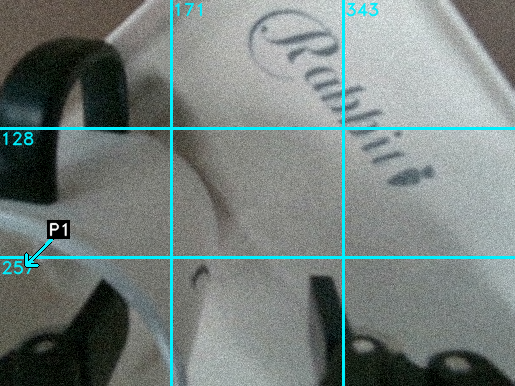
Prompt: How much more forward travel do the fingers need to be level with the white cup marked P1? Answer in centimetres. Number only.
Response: 2.8

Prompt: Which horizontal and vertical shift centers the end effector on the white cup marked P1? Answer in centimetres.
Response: 7.6 left, 0.7 up

